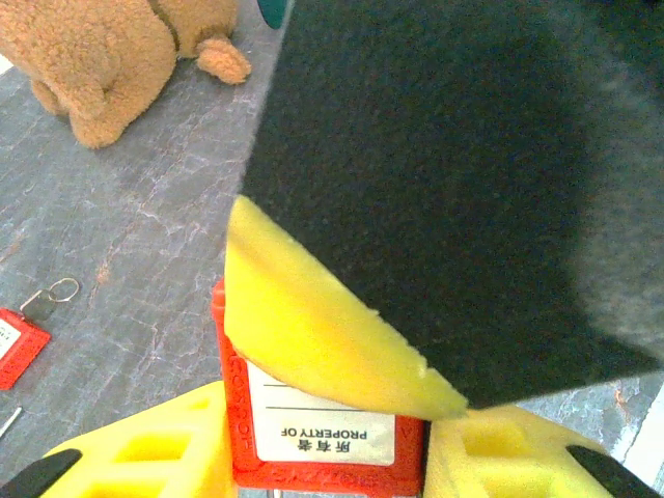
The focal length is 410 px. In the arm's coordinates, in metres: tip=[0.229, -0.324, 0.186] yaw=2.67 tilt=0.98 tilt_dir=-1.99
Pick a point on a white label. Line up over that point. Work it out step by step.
White label: at (298, 425)
Spot straight below the gripper: (332, 401)
Offset right in the picture ≈ -0.003 m
Offset up in the picture ≈ -0.007 m
Picture right, in the arm's axes = (cos(yaw), sin(yaw)) = (cos(2.67), sin(2.67)) = (-0.891, 0.454)
Picture up, in the arm's axes = (-sin(yaw), cos(yaw)) = (-0.454, -0.891)
Move = offset right * picture right + offset up * picture up = -0.003 * (-0.891, 0.454) + (-0.007) * (-0.454, -0.891) = (0.006, 0.005) m
Goal = tip + move = (0.229, -0.324) + (0.006, 0.005) = (0.235, -0.319) m
Length of the move = sqrt(0.006^2 + 0.005^2) = 0.008 m
Lined up already (within 0.02 m)? 0.008 < 0.02, so yes
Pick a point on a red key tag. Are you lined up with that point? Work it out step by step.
Red key tag: at (24, 339)
Spot straight below the gripper: (332, 401)
Offset right in the picture ≈ -0.236 m
Offset up in the picture ≈ 0.074 m
Picture right, in the arm's axes = (cos(yaw), sin(yaw)) = (cos(2.67), sin(2.67)) = (-0.891, 0.454)
Picture up, in the arm's axes = (-sin(yaw), cos(yaw)) = (-0.454, -0.891)
Move = offset right * picture right + offset up * picture up = -0.236 * (-0.891, 0.454) + 0.074 * (-0.454, -0.891) = (0.177, -0.173) m
Goal = tip + move = (0.229, -0.324) + (0.177, -0.173) = (0.406, -0.497) m
Length of the move = sqrt(0.177^2 + (-0.173)^2) = 0.248 m
Lined up (within 0.02 m)? 0.248 >= 0.02, so no
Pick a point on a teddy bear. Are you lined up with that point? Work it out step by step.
Teddy bear: at (98, 59)
Spot straight below the gripper: (332, 401)
Offset right in the picture ≈ -0.204 m
Offset up in the picture ≈ 0.294 m
Picture right, in the arm's axes = (cos(yaw), sin(yaw)) = (cos(2.67), sin(2.67)) = (-0.891, 0.454)
Picture up, in the arm's axes = (-sin(yaw), cos(yaw)) = (-0.454, -0.891)
Move = offset right * picture right + offset up * picture up = -0.204 * (-0.891, 0.454) + 0.294 * (-0.454, -0.891) = (0.048, -0.355) m
Goal = tip + move = (0.229, -0.324) + (0.048, -0.355) = (0.277, -0.679) m
Length of the move = sqrt(0.048^2 + (-0.355)^2) = 0.358 m
Lined up (within 0.02 m)? 0.358 >= 0.02, so no
